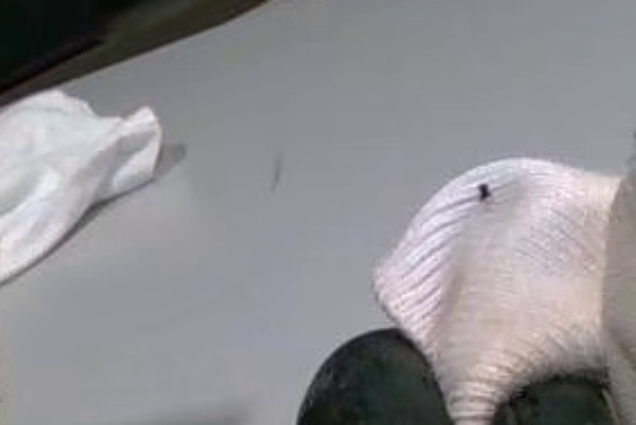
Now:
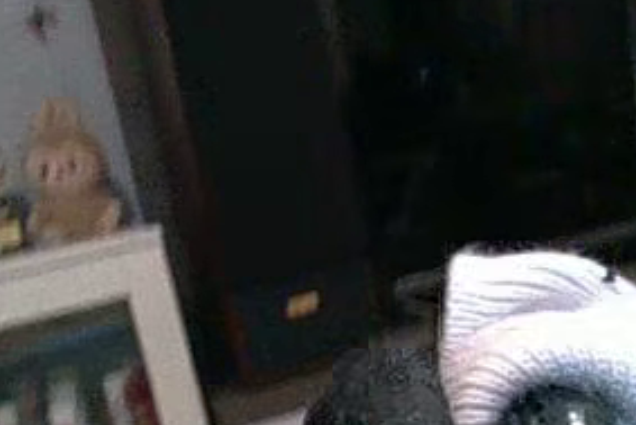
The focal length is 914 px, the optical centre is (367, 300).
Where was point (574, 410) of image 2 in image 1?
on the gripper
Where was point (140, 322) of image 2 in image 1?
out of view
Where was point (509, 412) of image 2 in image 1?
on the gripper
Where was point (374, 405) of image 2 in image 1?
on the gripper
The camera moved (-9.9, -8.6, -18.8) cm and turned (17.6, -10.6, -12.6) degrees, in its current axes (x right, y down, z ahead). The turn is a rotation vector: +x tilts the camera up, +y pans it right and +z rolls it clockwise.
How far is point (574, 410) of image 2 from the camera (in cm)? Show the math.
In image 1: it moves with the camera, so can't triangulate
Estimated depth ≈ 7.8 cm
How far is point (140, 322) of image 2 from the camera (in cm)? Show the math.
In image 1: out of view, so can't triangulate
Estimated depth ≈ 129.4 cm
